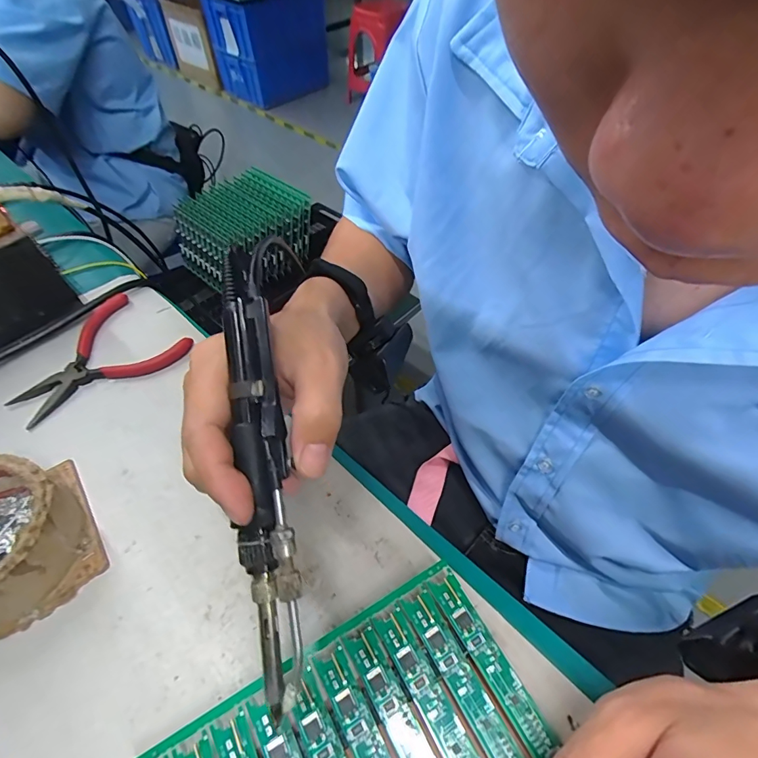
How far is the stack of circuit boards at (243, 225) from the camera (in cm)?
79.6
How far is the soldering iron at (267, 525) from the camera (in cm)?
19.5
